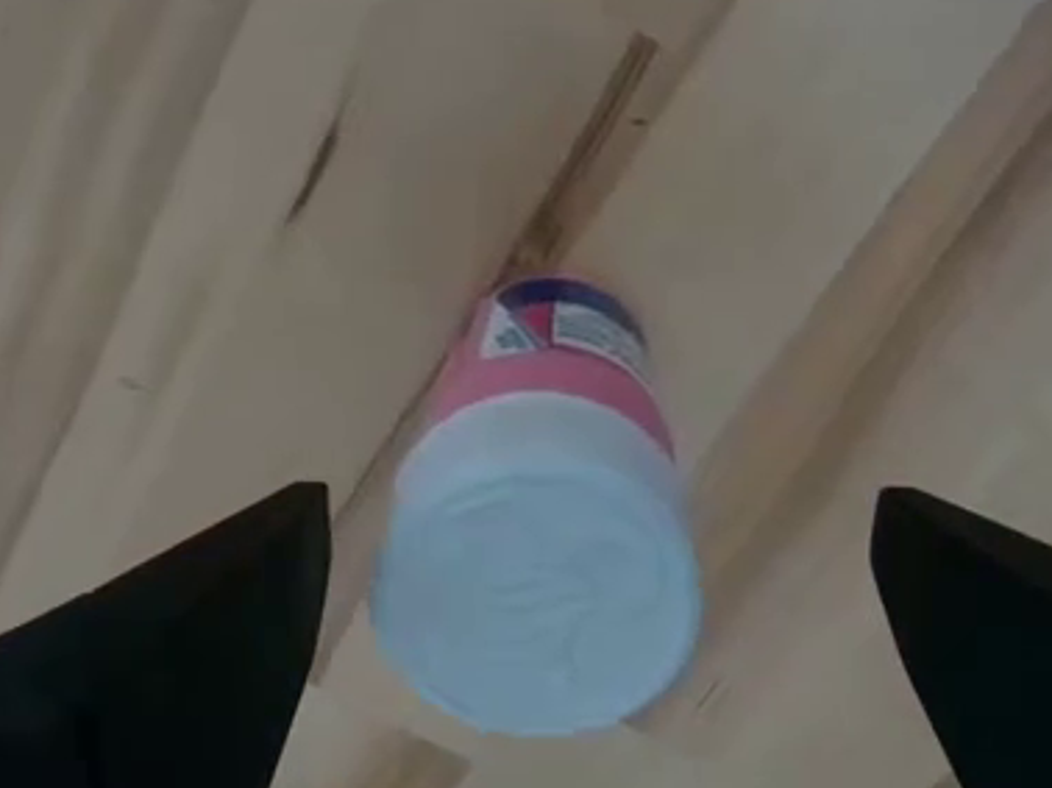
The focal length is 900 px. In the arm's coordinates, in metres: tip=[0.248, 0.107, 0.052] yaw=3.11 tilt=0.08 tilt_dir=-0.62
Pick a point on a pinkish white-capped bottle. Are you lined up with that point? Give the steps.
Pinkish white-capped bottle: pixel (538, 563)
Where the gripper would land: (621, 536)
Gap right in the image ≈ -0.009 m
Gap up in the image ≈ 0.003 m
Image right, in the arm's axes = (cos(yaw), sin(yaw)) = (cos(3.11), sin(3.11)) = (-1.000, 0.032)
Image up, in the arm's axes = (-sin(yaw), cos(yaw)) = (-0.032, -1.000)
Move = gap right × image right + gap up × image up = -0.009 × (-1.000, 0.032) + 0.003 × (-0.032, -1.000) = (0.009, -0.003) m
New position = tip + move = (0.248, 0.107) + (0.009, -0.003) = (0.257, 0.104) m
Length of the move = √(0.009² + (-0.003)²) = 0.009 m
Lined up (within 0.02 m)? 0.009 < 0.02, so yes
